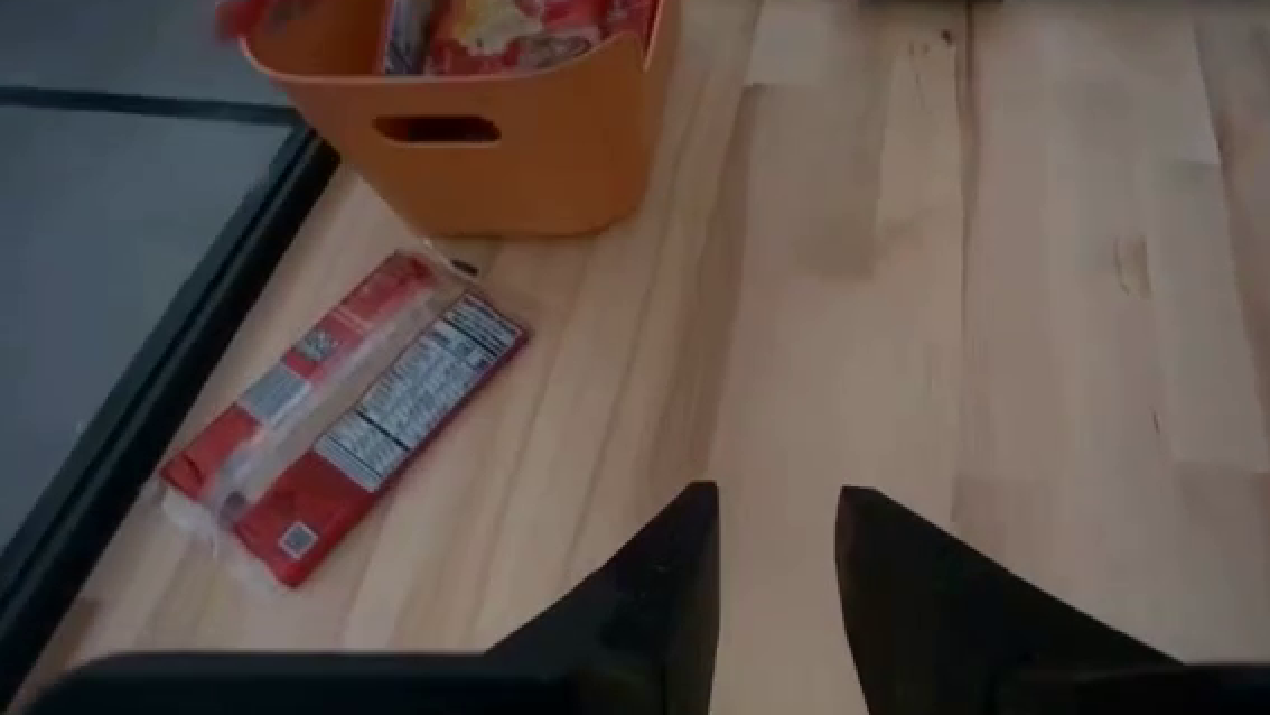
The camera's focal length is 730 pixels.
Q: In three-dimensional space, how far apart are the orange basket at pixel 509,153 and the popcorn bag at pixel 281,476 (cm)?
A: They're about 18.4 centimeters apart.
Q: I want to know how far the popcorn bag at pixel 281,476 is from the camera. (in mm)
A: 333 millimeters from the camera.
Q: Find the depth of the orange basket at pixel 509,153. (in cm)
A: Roughly 34.4 centimeters from the viewpoint.
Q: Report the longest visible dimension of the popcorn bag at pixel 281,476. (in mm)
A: Around 171 millimeters, longest side.
